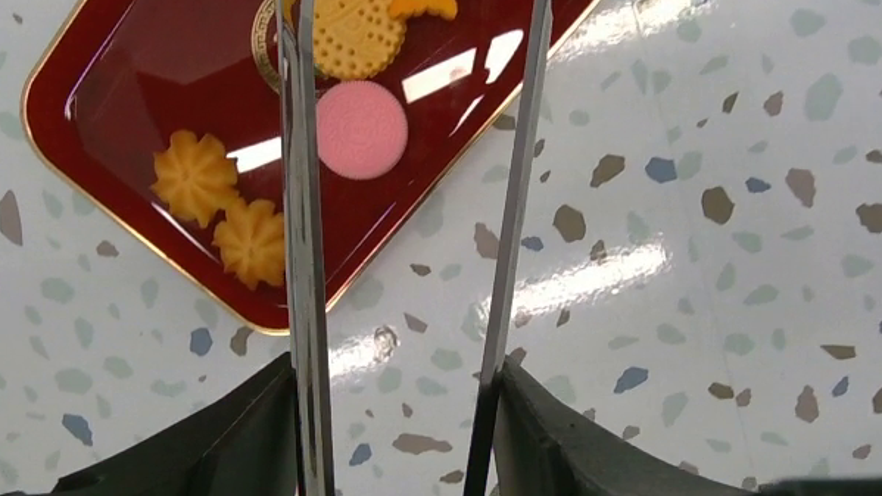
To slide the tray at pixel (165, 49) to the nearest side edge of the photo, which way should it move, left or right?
left
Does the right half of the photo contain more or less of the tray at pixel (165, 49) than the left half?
less
